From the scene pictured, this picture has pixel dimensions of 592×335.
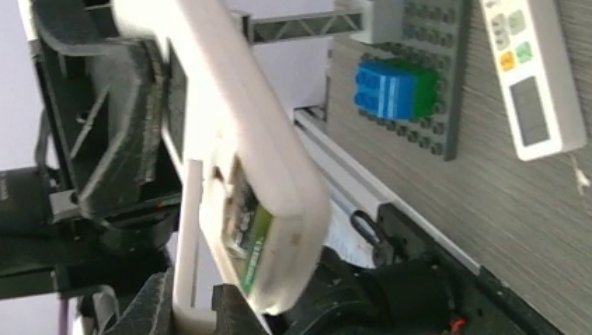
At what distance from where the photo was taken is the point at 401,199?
0.56m

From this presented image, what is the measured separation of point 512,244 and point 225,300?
35.3cm

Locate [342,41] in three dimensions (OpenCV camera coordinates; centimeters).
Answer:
(4.2, -12.0, 60.9)

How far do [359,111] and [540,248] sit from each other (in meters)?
0.22

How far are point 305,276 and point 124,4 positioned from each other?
0.12 m

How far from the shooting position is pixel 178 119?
171 millimetres

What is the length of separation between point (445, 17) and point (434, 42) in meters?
0.02

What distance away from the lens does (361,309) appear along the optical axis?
0.43 m

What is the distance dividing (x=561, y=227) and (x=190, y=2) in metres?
0.31

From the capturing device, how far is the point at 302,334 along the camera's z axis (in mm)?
415

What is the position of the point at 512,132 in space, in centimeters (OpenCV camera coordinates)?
(13.7, -2.1, 41.9)

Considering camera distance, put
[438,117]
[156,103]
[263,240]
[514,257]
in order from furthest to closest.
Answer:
1. [438,117]
2. [514,257]
3. [156,103]
4. [263,240]

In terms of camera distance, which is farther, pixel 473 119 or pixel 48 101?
pixel 473 119

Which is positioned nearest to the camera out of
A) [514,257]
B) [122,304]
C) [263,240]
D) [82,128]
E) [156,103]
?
[263,240]

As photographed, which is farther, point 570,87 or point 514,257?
point 514,257

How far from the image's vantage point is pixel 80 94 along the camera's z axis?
0.790 ft

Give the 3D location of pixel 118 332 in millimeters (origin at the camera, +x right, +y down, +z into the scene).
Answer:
(-30, 28, 97)

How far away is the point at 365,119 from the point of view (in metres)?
0.59

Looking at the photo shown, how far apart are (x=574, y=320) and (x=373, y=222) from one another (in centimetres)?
21.4

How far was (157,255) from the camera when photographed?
1.132 feet

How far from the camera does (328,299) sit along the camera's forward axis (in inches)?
16.77

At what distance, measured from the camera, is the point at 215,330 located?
121 millimetres
